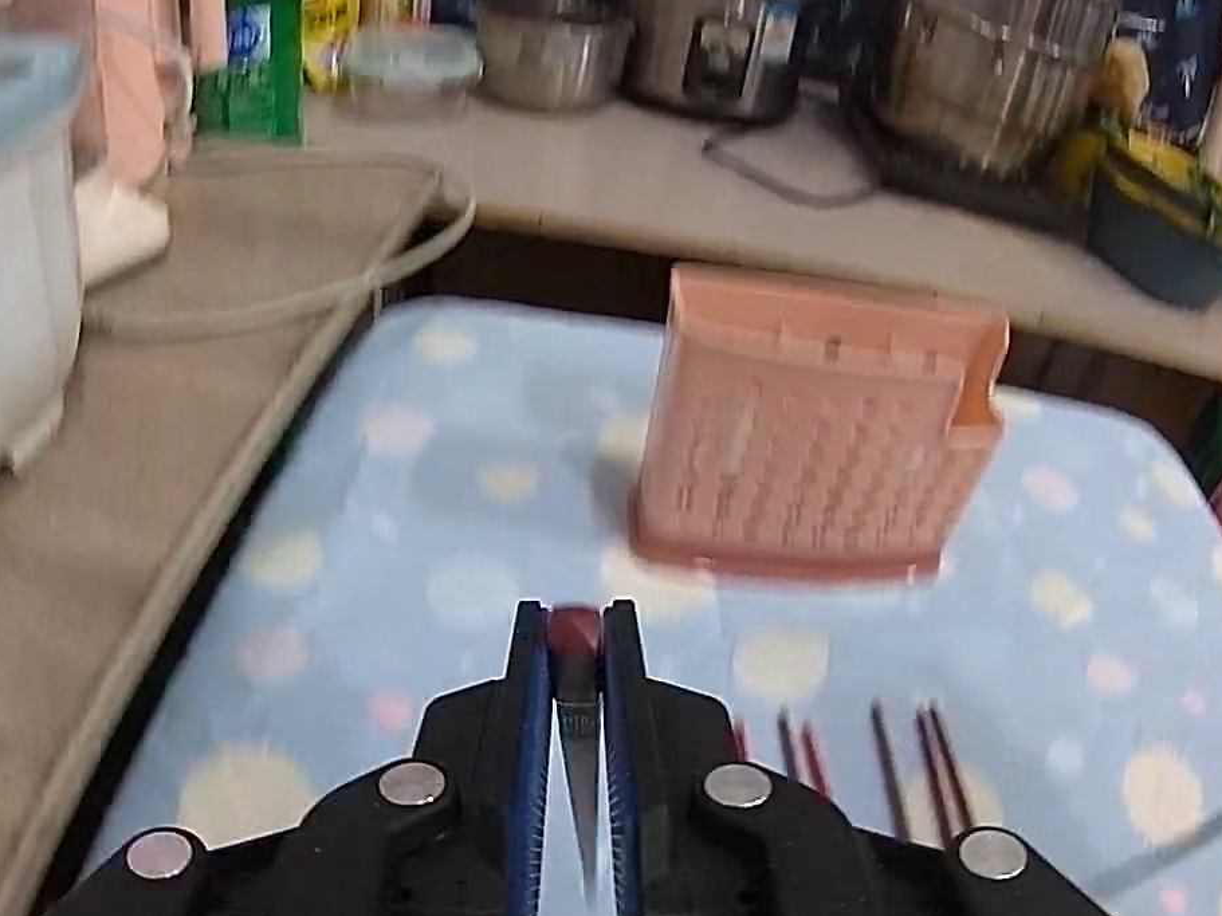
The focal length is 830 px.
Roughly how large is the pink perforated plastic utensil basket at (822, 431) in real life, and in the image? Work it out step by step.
Real size ≈ 15.6 cm
Edge pixels: (802, 578), (840, 288)
Size in the image = √((840 - 802)² + (578 - 288)²) = 292 px
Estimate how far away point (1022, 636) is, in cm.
41.2
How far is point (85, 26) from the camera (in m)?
0.459
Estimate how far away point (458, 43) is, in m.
0.885
